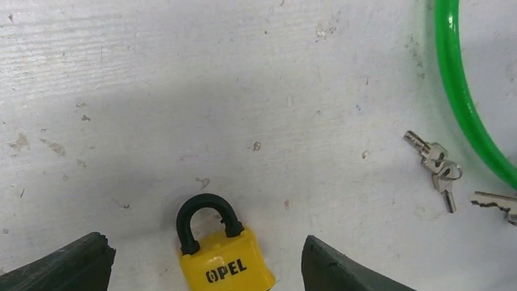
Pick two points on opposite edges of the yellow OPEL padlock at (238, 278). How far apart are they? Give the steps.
Physical span ≈ 4.8 cm
Endpoints: (188, 283), (273, 276)
Span in pixels = √((273 − 188)² + (283 − 276)²) = 85 px
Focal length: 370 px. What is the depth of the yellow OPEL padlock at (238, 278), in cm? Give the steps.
Depth = focal length × physical span / span in pixels = 370 × 4.8 / 85 = 20.9 cm
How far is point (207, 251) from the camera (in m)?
0.198
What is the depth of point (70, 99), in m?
0.175
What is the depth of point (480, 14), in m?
0.236
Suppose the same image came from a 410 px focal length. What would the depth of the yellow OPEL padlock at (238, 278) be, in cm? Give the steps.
Depth = focal length × physical span / span in pixels = 410 × 4.8 / 85 = 23.2 cm
